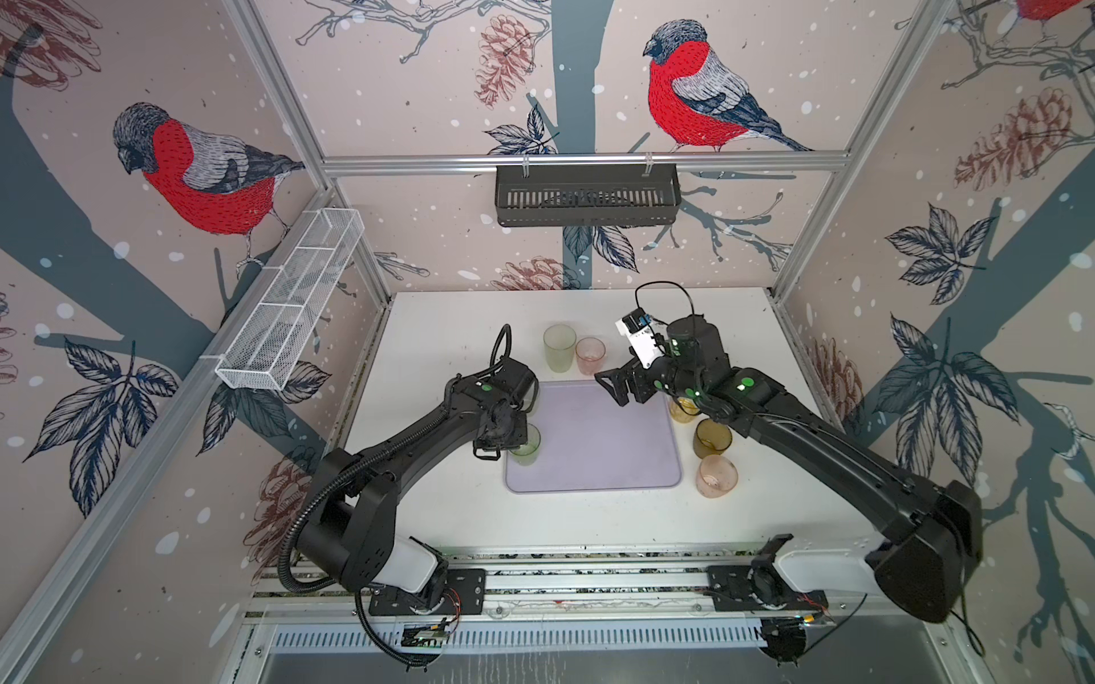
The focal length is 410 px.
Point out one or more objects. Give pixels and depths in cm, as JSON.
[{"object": "tall pale green dimpled glass", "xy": [559, 340], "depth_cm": 98.6}, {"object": "black hanging wire basket", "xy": [526, 196], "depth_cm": 95.2}, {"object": "aluminium back crossbar", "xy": [503, 163], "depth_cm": 94.5}, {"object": "white wire mesh shelf", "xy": [257, 358], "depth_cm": 70.3}]
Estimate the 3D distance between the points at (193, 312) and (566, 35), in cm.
80.2
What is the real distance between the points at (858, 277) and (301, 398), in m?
1.261
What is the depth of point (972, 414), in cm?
66.9
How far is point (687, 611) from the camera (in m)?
0.725
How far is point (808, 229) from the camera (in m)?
1.081
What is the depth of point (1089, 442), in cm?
52.1
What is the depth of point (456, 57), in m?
0.810
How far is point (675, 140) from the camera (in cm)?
93.7
